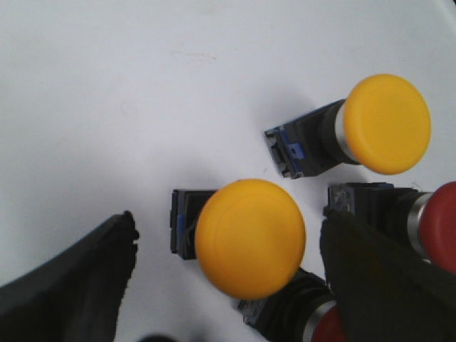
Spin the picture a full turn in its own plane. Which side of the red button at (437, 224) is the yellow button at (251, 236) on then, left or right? Left
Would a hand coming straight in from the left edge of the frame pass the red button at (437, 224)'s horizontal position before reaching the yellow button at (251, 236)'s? No
